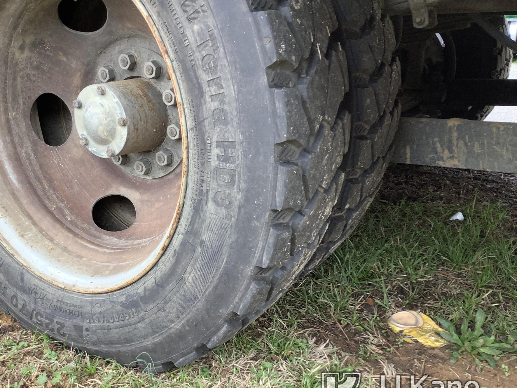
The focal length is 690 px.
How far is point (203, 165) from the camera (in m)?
1.22
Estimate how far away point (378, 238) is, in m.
1.86
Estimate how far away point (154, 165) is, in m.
1.51
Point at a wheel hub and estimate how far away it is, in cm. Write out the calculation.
Position in the image: (120, 117)
Endpoints: (75, 122), (166, 114)
Size in the image = √((166 - 75)² + (122 - 114)²) = 91 px
Actual size ≈ 18.5 cm
Depth = focal length · actual size / size in the image = 690 · 18.5 / 91 = 140.3 cm
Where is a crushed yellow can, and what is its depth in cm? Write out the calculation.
Position in the image: (416, 328)
Endpoints: (389, 317), (447, 342)
Size in the image = √((447 - 389)² + (342 - 317)²) = 63 px
Actual size ≈ 14.1 cm
Depth = focal length · actual size / size in the image = 690 · 14.1 / 63 = 154.4 cm
